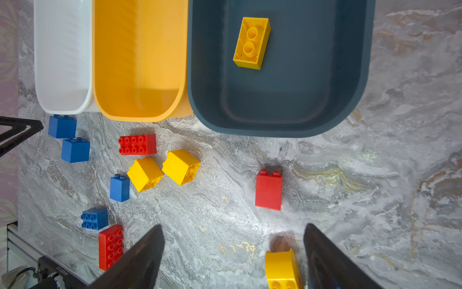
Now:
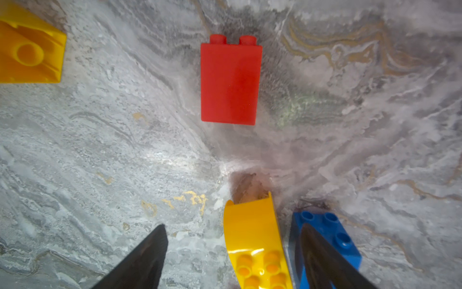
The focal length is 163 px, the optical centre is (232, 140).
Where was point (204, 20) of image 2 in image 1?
[257, 161]
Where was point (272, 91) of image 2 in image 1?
[289, 192]
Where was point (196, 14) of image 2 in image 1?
[254, 159]
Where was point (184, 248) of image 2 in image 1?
[239, 282]
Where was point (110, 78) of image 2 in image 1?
[214, 180]
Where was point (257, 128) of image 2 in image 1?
[283, 210]
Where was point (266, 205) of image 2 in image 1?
[287, 255]
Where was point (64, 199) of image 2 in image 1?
[177, 237]
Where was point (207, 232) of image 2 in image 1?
[254, 272]
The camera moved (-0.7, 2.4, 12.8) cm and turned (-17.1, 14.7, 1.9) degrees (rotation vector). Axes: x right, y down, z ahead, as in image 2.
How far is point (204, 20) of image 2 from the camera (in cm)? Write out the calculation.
In image 1: (257, 161)
Lens distortion: small, but non-square pixels can throw off triangulation
Depth by eye ≈ 9.3 cm
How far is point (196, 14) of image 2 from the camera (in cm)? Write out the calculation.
In image 1: (254, 159)
Lens distortion: small, but non-square pixels can throw off triangulation
Depth by eye ≈ 9.2 cm
